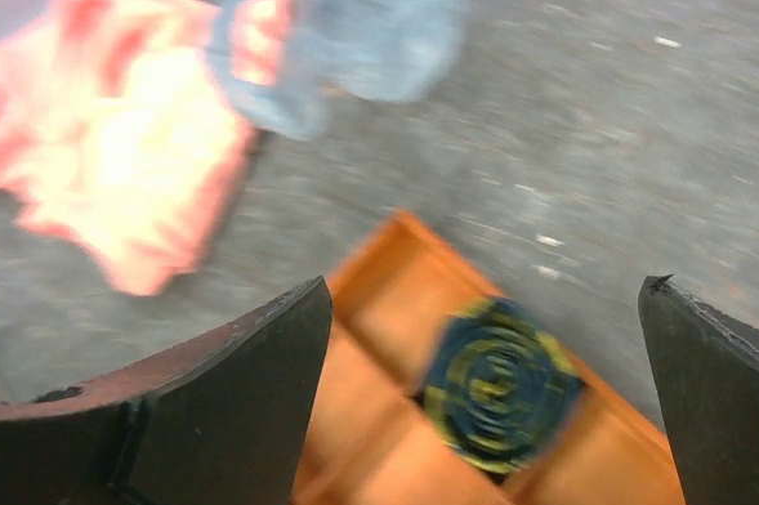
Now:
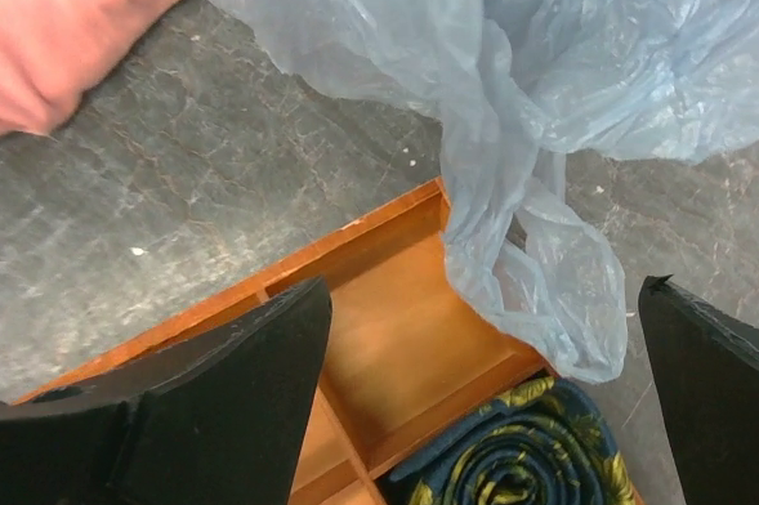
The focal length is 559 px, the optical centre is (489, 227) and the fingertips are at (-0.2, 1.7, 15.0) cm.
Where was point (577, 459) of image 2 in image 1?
[534, 350]
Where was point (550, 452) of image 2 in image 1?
[519, 354]
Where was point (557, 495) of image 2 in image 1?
[531, 378]
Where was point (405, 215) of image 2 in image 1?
[392, 243]
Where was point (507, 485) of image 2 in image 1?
[499, 382]
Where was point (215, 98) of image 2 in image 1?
[275, 219]
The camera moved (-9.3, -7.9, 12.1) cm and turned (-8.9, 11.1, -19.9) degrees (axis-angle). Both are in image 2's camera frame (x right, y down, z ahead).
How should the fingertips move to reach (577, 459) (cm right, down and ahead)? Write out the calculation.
In image 1: (534, 350)
Lens distortion: small
Corrected for the turn = (534, 350) rotated by (8.9, -11.1, 19.9) degrees = (398, 253)
Parallax in y = 253 − 459 = -206 px
Pixels from centre = 253 − 227 = 26 px
Depth = (focal length × move down − pixels from centre × move ahead) ÷ parallax = (559 × (-7.9) − 26 × 12.1) ÷ (-206) = (-4416.1 − 314.6) ÷ (-206) = -4730.7 ÷ (-206) = 23.0 cm
Right of the camera = (x − centre x) × depth ÷ focal length = (577 − 489) × 23.0 ÷ 559 = 3.6 cm
Down from the camera = (y − centre y) × depth ÷ focal length = (459 − 227) × 23.0 ÷ 559 = 9.5 cm
From the fingertips = (right, down, depth) − fingertips = (3.6, 9.5, 23.0) − (-0.2, 1.7, 15.0) = (3.8, 7.8, 8.0) cm
If I closed now, would that point be between the fingertips? no
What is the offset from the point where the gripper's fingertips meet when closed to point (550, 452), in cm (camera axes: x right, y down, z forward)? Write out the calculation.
In image 1: (519, 354)
Lens distortion: small
Corrected for the turn = (519, 354) rotated by (8.9, -11.1, 19.9) degrees = (383, 252)
Parallax in y = 252 − 452 = -200 px
Pixels from centre = 252 − 227 = 25 px
Depth = (focal length × move down − pixels from centre × move ahead) ÷ parallax = (559 × (-7.9) − 25 × 12.1) ÷ (-200) = (-4416.1 − 302.5) ÷ (-200) = -4718.6 ÷ (-200) = 23.6 cm
Right of the camera = (x − centre x) × depth ÷ focal length = (550 − 489) × 23.6 ÷ 559 = 2.6 cm
Down from the camera = (y − centre y) × depth ÷ focal length = (452 − 227) × 23.6 ÷ 559 = 9.5 cm
From the fingertips = (right, down, depth) − fingertips = (2.6, 9.5, 23.6) − (-0.2, 1.7, 15.0) = (2.8, 7.8, 8.6) cm
If I closed now, would that point be between the fingertips? no
